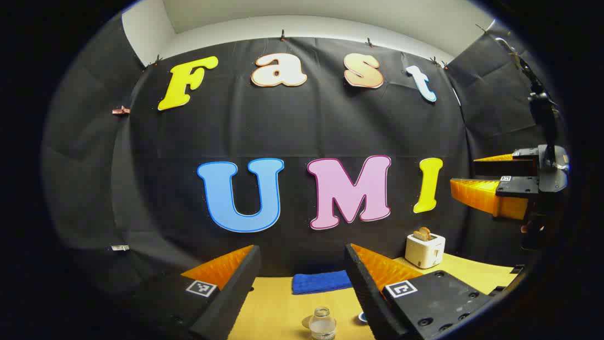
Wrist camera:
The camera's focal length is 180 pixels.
Prompt: How far away from the viewer does the spot at pixel (351, 74) sit in centimeters? A rough figure will do. Answer in JSON.
Response: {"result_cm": 67}

Prompt: please estimate depth for the spot at pixel (233, 76)
Use centimeters. A rough figure will do. Answer in JSON.
Response: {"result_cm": 60}

Prompt: Quick one: the spot at pixel (196, 142) nearer the lens than the spot at pixel (206, 276)? Answer in JSON.
Response: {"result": false}

